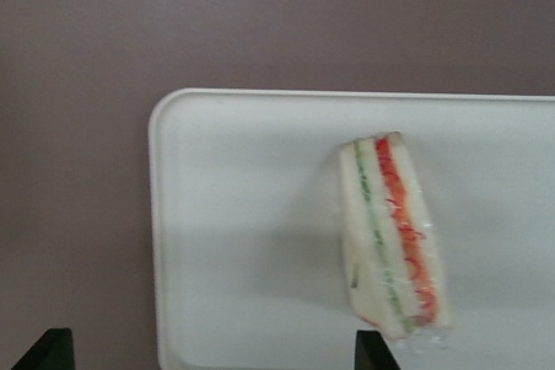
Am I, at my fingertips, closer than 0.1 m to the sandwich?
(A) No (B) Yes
A
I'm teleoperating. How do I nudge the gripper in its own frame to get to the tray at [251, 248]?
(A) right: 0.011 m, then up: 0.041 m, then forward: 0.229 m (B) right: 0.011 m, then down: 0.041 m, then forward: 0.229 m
B
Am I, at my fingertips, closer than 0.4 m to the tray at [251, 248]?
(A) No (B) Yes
B
